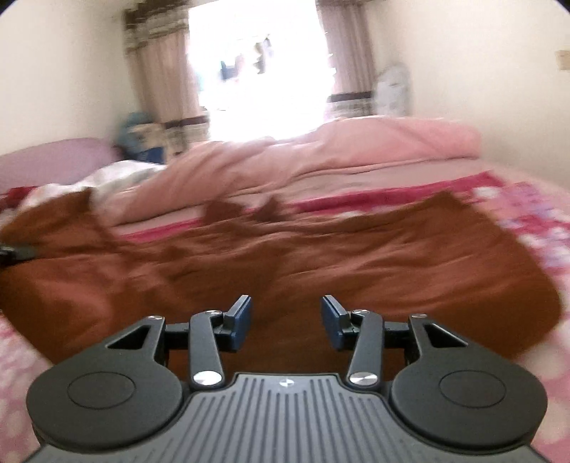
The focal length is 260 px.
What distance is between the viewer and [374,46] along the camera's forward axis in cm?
203.2

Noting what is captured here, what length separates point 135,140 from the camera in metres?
2.103

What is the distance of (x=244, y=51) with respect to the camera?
2.472m

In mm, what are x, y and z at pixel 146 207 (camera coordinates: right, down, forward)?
(-419, -96, 718)

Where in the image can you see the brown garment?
(285, 256)

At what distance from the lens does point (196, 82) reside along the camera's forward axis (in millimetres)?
2073

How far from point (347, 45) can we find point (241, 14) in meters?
1.248

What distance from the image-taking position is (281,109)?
108.27 inches

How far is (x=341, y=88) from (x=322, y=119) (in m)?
0.379

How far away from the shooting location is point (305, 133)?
35.06 inches

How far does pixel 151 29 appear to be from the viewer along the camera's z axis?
180.0cm

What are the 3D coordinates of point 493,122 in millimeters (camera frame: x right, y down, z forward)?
(1186, -671, 1073)

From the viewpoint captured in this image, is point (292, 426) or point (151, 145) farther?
point (151, 145)

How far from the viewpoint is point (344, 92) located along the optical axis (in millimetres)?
2173

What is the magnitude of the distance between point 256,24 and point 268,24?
13.8cm

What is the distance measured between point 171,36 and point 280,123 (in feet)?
5.120

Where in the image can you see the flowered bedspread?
[534, 220]

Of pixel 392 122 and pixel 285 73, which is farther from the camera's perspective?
pixel 285 73

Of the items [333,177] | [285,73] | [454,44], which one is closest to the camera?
[333,177]
